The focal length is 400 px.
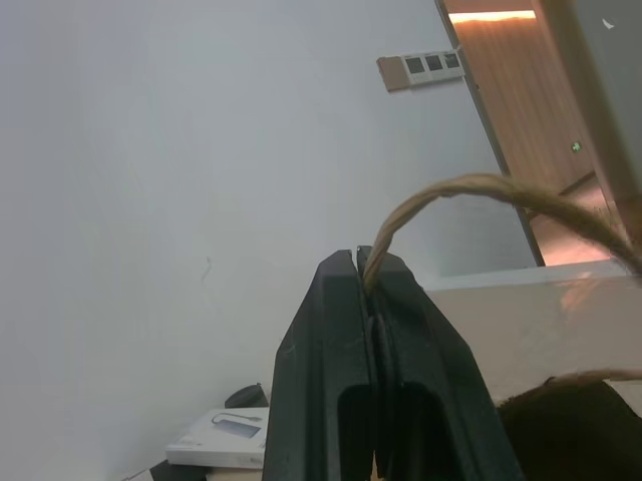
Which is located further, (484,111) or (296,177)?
(484,111)

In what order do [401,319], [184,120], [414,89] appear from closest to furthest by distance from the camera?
1. [401,319]
2. [184,120]
3. [414,89]

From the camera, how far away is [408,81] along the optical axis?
1085mm

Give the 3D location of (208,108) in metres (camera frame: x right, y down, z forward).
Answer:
(-0.223, -0.259, 0.782)

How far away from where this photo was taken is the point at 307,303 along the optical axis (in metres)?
0.074

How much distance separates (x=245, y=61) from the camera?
0.834 metres

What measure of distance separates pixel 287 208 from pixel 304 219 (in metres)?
0.042

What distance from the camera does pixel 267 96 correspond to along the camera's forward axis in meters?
0.839

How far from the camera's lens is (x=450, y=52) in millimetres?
1227

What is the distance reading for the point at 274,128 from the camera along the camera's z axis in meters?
0.832

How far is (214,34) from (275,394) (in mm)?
905

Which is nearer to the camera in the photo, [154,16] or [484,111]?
[154,16]

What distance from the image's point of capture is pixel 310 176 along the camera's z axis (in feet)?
2.782

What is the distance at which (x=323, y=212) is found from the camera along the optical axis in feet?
2.773

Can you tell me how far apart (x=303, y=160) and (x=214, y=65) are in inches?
10.36

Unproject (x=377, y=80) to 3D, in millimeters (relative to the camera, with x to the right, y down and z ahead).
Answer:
(145, -408, 1015)

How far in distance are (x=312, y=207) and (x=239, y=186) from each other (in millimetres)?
158

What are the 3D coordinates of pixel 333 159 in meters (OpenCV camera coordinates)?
(0.028, -0.177, 0.884)

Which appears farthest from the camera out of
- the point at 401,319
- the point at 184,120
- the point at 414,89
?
the point at 414,89

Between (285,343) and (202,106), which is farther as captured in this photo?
(202,106)

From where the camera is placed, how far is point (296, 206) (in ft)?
2.688

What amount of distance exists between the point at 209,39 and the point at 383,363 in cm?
89.6

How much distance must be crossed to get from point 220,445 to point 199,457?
35mm
